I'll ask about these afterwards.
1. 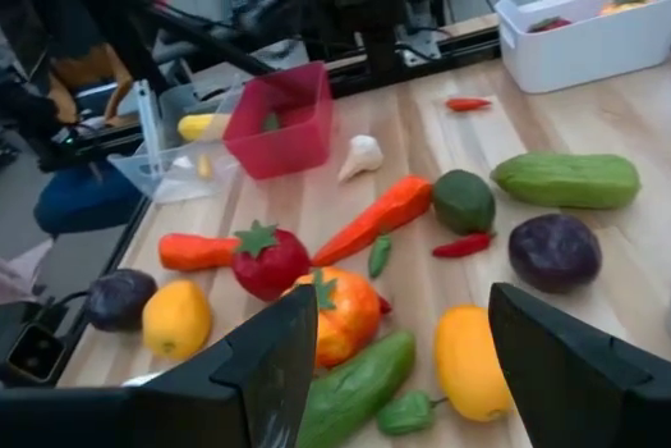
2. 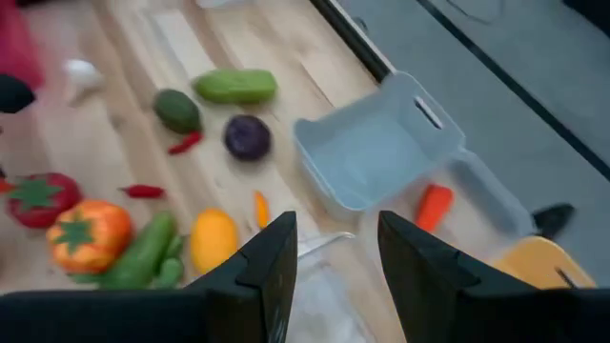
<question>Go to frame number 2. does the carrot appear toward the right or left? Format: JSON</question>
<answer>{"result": "right"}</answer>
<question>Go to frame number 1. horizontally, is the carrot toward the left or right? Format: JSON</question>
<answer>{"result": "left"}</answer>
